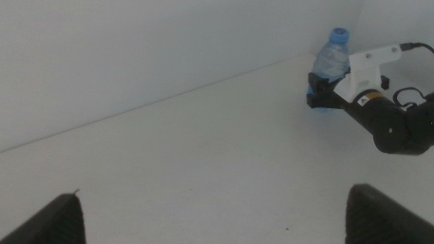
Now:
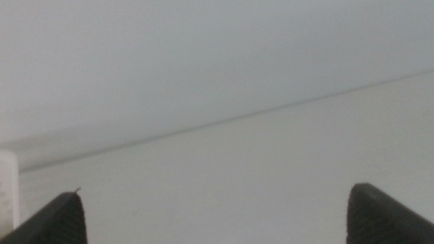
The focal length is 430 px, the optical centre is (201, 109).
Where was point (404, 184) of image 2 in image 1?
[234, 154]
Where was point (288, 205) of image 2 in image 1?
[139, 185]
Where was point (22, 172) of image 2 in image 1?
out of view
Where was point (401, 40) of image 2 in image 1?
[225, 38]
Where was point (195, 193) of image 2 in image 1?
[53, 188]
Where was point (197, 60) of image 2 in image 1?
[41, 66]
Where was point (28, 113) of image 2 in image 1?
out of view
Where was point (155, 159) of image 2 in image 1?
[13, 165]
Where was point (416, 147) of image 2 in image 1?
[244, 124]
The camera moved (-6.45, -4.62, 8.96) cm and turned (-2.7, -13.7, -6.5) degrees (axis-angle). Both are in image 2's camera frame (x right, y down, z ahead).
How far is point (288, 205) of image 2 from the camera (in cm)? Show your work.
Match in image 1: (139, 185)
Lens distortion: small
With the camera's turn undone = (139, 185) rotated by (2.7, 13.7, 6.5) degrees = (235, 162)
Shift in x = 235 - 288 = -53 px
Pixels from centre = 235 - 201 = 34 px
Depth = (focal length * move right - pixels from centre * move ahead) / shift = (430 * (-6.45) - 34 * 8.96) / (-53) = (-2773.5 - 304.64) / (-53) = -3078.14 / (-53) = 58.1 cm
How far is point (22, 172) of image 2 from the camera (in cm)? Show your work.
Match in image 1: out of view, so can't triangulate
Estimated depth ~ 63.9 cm
